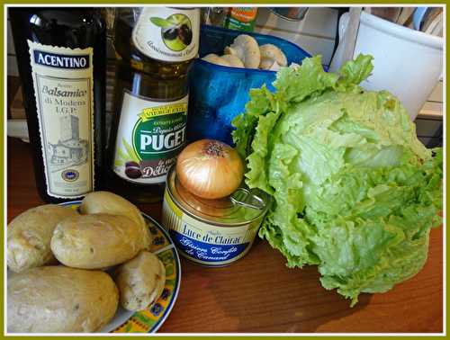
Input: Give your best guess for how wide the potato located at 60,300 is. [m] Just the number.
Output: 0.053
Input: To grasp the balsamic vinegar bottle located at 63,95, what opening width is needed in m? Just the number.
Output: 0.073
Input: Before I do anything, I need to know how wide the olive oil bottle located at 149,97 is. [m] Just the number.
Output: 0.071
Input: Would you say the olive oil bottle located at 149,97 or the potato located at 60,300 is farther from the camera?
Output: olive oil bottle
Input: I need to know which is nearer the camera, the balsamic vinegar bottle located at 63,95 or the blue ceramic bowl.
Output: balsamic vinegar bottle
